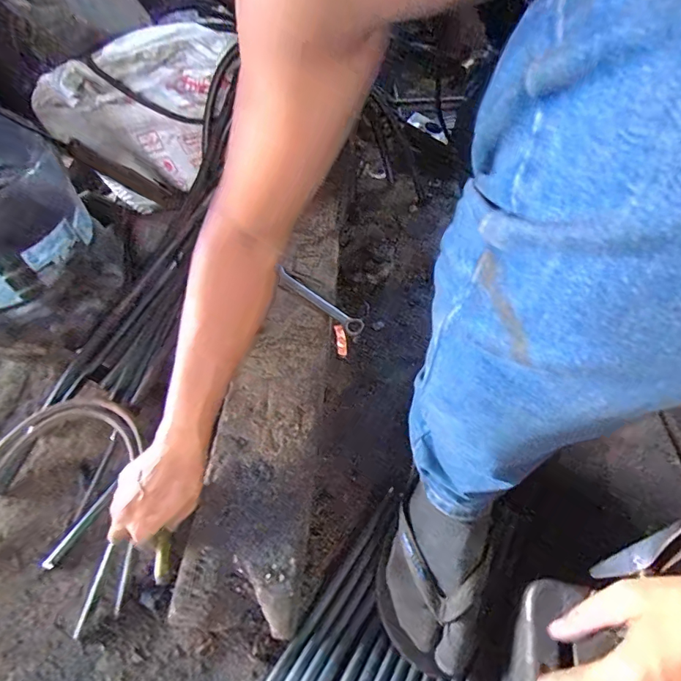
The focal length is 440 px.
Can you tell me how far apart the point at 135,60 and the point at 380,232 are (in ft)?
1.696

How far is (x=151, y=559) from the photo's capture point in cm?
51.4

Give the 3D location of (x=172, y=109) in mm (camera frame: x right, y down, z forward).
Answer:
(-300, -412, 789)

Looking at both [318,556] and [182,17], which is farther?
[182,17]

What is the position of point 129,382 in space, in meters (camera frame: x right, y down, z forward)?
(-0.292, 0.058, 0.611)

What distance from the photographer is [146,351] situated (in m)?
0.639

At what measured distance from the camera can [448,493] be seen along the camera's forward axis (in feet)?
1.300

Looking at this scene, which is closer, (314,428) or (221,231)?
(221,231)

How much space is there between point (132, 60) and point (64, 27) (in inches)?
4.77

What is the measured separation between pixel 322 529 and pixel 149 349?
0.353 meters

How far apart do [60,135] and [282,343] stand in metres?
0.581

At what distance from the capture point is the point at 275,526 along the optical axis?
1.529 feet

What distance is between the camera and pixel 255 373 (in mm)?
579

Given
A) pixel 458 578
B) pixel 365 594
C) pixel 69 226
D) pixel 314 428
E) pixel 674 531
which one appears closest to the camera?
pixel 674 531

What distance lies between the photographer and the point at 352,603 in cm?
46.4

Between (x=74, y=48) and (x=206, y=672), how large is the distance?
930 millimetres

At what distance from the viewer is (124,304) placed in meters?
0.635

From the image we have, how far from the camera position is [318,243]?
2.290 ft

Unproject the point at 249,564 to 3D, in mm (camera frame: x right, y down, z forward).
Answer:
(-92, 227, 448)

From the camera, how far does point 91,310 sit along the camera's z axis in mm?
659

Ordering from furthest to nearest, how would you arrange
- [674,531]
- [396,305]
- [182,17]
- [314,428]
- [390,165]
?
[182,17]
[390,165]
[396,305]
[314,428]
[674,531]

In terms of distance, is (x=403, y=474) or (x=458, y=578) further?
(x=403, y=474)

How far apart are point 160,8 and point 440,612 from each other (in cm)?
130.0
